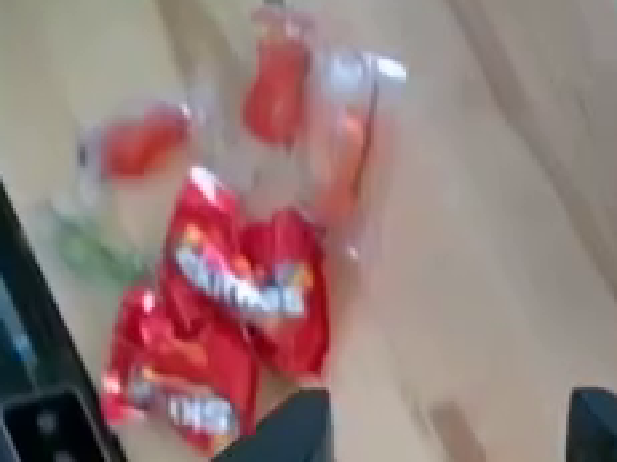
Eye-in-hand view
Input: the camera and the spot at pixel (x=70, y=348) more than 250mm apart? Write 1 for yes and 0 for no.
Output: 1
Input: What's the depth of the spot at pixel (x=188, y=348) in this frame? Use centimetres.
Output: 34.3cm
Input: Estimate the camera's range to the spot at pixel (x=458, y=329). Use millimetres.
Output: 316mm
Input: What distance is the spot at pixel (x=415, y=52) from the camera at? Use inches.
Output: 12.7in
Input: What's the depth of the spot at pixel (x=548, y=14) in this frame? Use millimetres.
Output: 299mm
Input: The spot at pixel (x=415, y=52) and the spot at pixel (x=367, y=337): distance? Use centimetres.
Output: 10.9cm
